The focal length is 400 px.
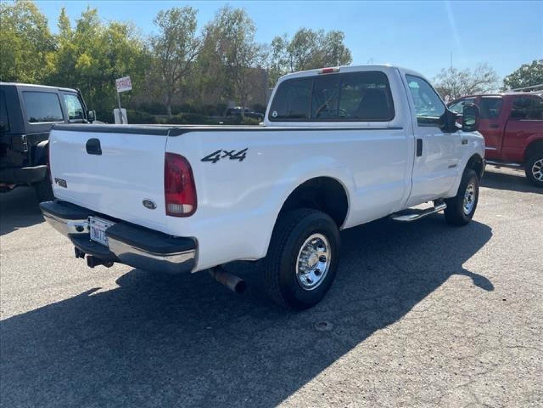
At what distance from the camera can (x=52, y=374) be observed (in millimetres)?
2635

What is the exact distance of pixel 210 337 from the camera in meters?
3.04

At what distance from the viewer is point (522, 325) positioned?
3.19 meters

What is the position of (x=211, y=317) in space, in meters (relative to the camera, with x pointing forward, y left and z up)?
(3.34, 0.50, -0.94)

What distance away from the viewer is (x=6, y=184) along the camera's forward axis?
624cm

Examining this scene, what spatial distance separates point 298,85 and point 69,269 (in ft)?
11.1

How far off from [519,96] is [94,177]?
999cm

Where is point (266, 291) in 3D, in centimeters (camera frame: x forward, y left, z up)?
(320, 4, -69)

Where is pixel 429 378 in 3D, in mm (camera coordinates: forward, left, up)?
(2564, -1005, -1109)

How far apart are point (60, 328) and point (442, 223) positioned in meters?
5.18

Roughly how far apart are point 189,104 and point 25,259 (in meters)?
38.2

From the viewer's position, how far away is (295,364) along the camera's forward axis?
2.71m

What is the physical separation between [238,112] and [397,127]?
1292 inches

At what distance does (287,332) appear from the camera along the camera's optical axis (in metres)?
3.10

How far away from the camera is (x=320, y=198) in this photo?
381 cm

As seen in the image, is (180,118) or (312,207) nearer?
(312,207)

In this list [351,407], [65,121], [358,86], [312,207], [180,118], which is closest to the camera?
[351,407]

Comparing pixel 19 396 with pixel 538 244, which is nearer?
pixel 19 396

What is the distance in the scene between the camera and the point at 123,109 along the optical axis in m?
12.1

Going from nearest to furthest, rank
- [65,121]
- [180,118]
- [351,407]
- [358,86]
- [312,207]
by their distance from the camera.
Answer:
[351,407]
[312,207]
[358,86]
[65,121]
[180,118]

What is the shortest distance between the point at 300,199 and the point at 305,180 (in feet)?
1.69

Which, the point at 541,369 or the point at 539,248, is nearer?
the point at 541,369

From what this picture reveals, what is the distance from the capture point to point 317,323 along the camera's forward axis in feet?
10.6
